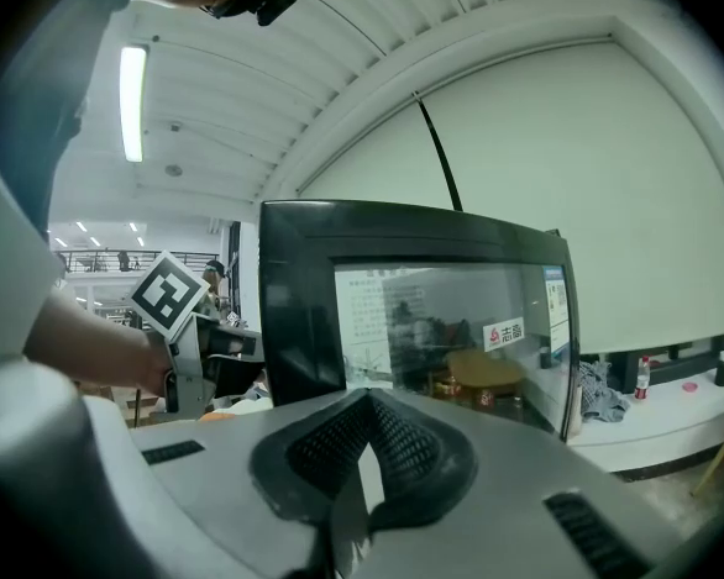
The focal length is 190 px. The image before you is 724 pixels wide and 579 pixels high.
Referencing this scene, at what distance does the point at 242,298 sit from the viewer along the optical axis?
3.075 meters

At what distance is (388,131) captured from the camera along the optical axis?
1218 millimetres

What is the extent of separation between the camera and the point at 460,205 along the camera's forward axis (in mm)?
937

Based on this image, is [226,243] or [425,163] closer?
[425,163]

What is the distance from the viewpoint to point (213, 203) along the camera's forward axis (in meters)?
2.026

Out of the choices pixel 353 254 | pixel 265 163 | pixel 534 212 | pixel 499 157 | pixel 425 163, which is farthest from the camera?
pixel 265 163

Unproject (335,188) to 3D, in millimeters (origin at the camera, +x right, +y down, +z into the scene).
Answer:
(-256, -948, 1625)

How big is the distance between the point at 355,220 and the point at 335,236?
0.018 m

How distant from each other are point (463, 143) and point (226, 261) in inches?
229.77

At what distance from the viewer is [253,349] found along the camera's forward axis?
17.8 centimetres

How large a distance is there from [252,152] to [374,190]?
1.498m

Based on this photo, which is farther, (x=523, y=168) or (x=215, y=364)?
(x=523, y=168)

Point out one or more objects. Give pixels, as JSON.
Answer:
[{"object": "glass pane", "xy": [454, 343]}]

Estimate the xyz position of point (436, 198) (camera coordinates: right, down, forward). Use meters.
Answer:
(0.448, -0.558, 1.017)

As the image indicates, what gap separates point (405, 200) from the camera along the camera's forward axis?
45.49 inches

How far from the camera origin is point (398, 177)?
3.891 feet

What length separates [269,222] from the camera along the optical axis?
4.54 inches

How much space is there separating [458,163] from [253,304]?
2966 millimetres
